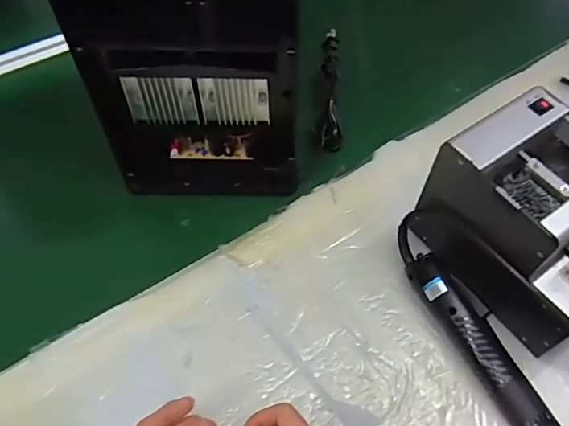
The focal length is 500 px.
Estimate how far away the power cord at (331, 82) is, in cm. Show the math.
Edges: (331, 28), (331, 153)
Actual size ≈ 16.4 cm
Apparent size = 153 - 28 = 125 px
Distance = focal length × actual size / apparent size = 500 × 16.4 / 125 = 65.6 cm
